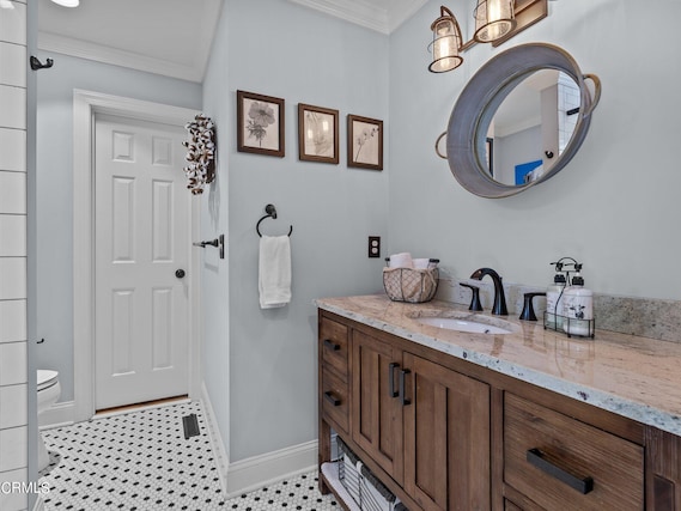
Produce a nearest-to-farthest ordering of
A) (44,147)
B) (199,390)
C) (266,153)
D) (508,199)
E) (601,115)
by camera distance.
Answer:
1. (601,115)
2. (508,199)
3. (266,153)
4. (44,147)
5. (199,390)

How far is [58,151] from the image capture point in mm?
2222

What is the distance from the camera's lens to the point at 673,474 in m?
0.55

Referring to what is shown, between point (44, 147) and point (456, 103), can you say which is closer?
point (456, 103)

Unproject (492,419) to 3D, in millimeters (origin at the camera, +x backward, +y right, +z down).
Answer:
(-840, 348, 378)

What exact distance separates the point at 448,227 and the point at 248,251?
973mm

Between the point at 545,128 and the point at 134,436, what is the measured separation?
104 inches

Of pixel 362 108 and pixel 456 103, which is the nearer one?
pixel 456 103

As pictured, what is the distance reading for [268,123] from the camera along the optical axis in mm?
1745

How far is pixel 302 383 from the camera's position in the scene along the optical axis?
186 cm

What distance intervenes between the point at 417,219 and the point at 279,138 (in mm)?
824

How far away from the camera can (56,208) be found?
2.23 meters

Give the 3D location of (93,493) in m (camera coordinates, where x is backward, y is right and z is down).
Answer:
(-1.61, -1.15, 1.11)

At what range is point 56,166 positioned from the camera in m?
2.22

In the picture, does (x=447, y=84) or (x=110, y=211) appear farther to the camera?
(x=110, y=211)

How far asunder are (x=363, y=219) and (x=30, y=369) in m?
1.58

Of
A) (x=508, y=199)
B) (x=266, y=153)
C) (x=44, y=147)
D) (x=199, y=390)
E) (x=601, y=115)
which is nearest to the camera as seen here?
(x=601, y=115)

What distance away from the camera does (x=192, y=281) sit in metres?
2.68

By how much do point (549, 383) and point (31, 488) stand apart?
1677 mm

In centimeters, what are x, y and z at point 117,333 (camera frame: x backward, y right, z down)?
(-248, -159, 55)

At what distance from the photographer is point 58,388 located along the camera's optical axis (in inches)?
75.0

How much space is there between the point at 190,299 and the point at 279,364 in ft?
4.03

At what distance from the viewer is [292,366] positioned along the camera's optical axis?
72.4 inches
